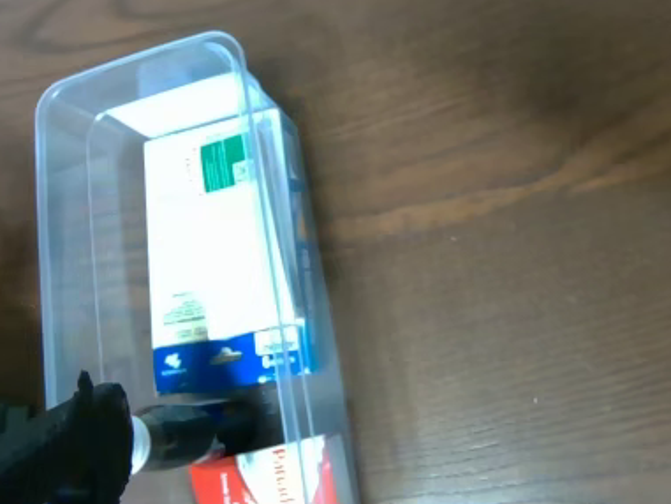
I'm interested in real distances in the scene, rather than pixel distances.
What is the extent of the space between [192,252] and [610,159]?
264 mm

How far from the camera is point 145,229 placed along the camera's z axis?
42.0 cm

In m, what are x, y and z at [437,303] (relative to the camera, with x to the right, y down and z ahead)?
(0.064, 0.032, 0.352)

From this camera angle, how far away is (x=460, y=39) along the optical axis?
37.1cm

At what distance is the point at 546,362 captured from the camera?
1.066ft

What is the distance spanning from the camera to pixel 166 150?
0.389m

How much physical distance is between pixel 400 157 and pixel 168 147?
153mm

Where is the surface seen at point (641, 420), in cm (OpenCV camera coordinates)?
(17.1, 9.5, 30.3)

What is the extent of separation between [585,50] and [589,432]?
0.234 metres

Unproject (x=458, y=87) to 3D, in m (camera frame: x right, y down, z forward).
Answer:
(0.082, -0.109, 0.367)

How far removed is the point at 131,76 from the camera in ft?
1.138

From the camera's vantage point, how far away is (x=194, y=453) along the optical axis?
323 mm

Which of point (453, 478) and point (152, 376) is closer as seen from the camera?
point (453, 478)

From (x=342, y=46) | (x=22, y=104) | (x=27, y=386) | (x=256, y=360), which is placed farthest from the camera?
(x=22, y=104)

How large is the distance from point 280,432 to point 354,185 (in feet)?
0.534

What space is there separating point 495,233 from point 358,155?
107 millimetres

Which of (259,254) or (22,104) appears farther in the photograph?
(22,104)

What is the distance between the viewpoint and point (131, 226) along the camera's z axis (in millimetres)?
410

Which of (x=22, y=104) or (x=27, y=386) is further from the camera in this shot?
(x=22, y=104)

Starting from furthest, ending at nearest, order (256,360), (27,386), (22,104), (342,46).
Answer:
(22,104)
(27,386)
(342,46)
(256,360)

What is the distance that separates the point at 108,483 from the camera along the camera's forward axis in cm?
9.6

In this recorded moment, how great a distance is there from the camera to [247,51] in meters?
0.427

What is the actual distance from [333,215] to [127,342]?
0.152m
